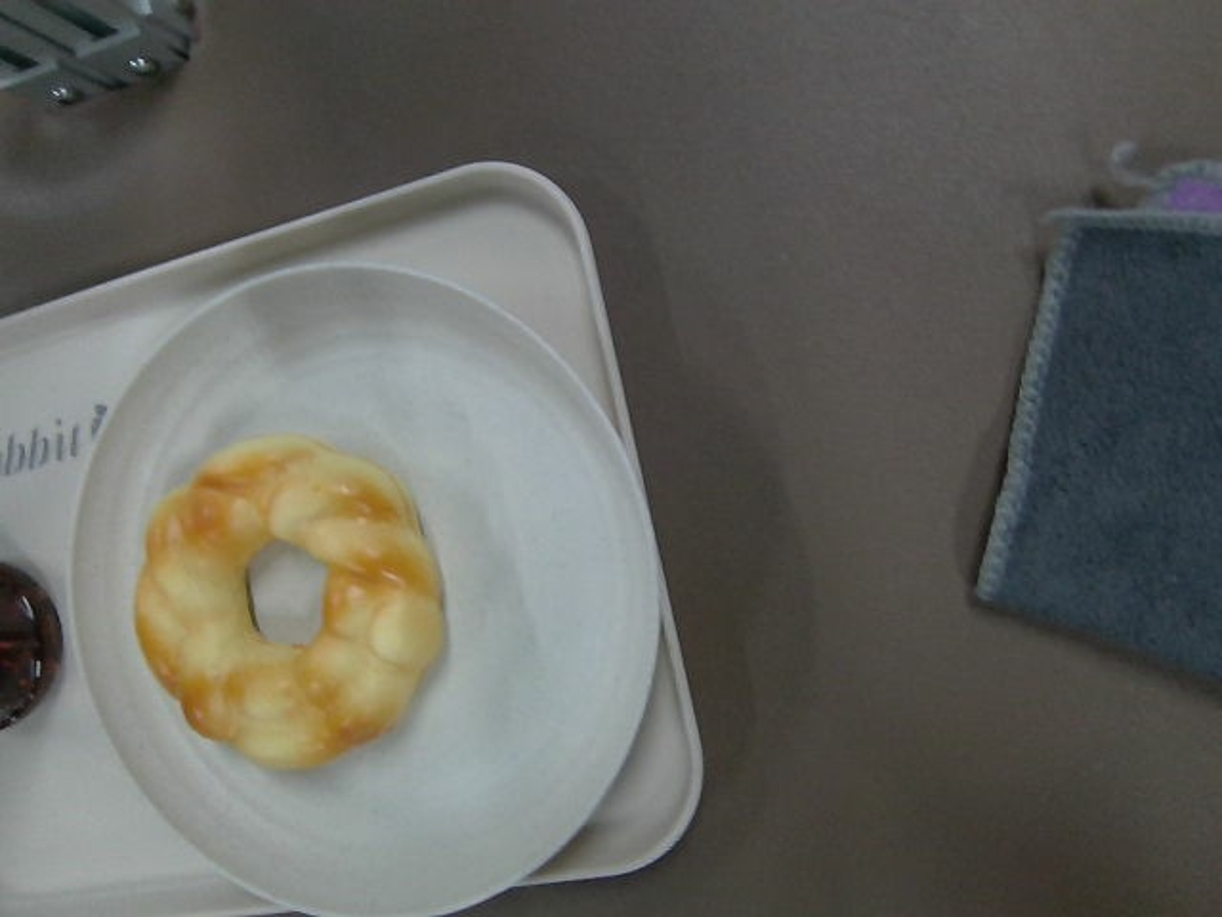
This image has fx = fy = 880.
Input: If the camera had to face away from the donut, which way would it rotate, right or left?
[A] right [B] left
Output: A
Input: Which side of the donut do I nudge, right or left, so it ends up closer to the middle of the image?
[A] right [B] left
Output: B
